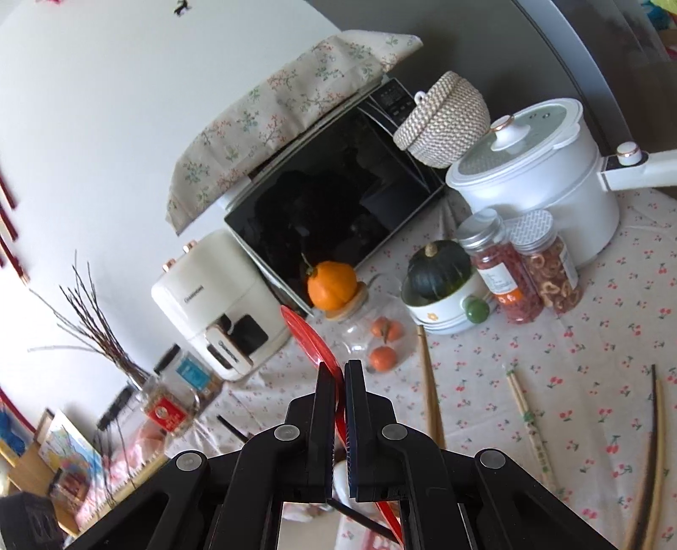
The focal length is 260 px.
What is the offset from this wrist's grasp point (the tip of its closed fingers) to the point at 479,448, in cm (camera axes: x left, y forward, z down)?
(-14.5, 14.5, 13.5)

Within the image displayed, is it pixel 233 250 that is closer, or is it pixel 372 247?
pixel 372 247

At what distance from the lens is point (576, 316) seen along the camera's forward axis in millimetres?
294

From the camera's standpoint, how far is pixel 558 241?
280mm

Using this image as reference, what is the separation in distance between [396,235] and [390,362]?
0.286 meters

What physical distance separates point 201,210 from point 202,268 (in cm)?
16.5

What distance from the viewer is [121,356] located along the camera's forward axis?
2.470ft

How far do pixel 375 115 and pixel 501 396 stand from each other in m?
0.522

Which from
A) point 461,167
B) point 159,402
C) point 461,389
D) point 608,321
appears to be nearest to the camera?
point 608,321

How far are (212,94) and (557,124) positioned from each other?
0.869 meters

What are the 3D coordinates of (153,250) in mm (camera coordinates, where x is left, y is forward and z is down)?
(541, 794, -99)

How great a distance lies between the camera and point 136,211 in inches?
29.94

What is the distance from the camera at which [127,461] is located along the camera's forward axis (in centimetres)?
65.8

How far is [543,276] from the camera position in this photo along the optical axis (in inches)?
11.81

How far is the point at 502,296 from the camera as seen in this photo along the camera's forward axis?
34.9 centimetres

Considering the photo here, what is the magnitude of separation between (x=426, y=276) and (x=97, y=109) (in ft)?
3.519

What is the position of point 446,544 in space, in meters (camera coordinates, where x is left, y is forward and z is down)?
(-0.020, 0.041, 0.049)

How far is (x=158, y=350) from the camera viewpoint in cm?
84.6

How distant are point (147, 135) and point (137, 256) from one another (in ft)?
1.193

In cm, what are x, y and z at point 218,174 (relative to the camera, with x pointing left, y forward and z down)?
(20.6, 47.9, -18.7)

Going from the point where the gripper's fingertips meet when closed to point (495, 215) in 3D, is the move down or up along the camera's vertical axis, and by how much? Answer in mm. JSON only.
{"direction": "up", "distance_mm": 113}

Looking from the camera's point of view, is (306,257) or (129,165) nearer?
(306,257)

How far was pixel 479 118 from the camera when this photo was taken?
392 millimetres

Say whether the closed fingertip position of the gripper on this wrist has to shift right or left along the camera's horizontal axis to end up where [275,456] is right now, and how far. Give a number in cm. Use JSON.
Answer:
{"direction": "left", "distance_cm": 1.7}

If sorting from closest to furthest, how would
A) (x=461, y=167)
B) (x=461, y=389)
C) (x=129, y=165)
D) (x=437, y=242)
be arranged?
(x=461, y=389) < (x=461, y=167) < (x=437, y=242) < (x=129, y=165)

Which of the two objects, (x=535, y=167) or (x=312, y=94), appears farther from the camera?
(x=312, y=94)

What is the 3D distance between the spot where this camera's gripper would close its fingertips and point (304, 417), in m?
0.044
